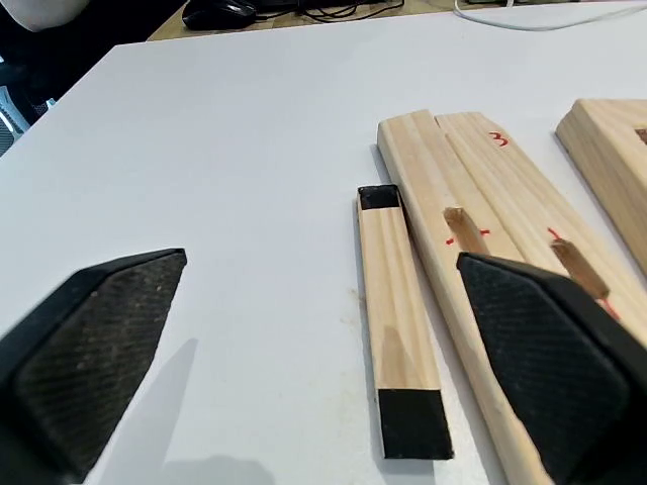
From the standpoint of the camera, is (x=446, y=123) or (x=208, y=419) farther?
(x=446, y=123)

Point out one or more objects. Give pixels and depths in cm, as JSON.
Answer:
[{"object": "short crossbar", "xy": [399, 322], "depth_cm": 13.6}]

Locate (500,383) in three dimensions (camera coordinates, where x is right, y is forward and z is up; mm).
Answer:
(46, 79, -34)

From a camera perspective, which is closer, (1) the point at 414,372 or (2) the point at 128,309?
(2) the point at 128,309

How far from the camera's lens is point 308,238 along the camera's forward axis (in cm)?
18.2

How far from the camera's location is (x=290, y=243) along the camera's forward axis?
0.181m

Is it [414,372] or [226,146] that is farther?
[226,146]

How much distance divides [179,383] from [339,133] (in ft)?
0.663

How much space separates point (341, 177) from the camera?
0.697ft

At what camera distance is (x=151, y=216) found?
20.9 centimetres

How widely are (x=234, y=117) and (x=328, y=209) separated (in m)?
0.151

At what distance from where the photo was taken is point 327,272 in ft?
0.541

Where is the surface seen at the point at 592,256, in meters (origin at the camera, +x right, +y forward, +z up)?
(0.125, 0.141, -0.003)

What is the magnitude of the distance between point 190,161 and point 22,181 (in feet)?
0.475

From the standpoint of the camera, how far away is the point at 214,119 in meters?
0.279

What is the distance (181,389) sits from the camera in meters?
0.136

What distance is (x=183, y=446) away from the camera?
123 mm

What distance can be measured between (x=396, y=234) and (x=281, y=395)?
0.098 meters
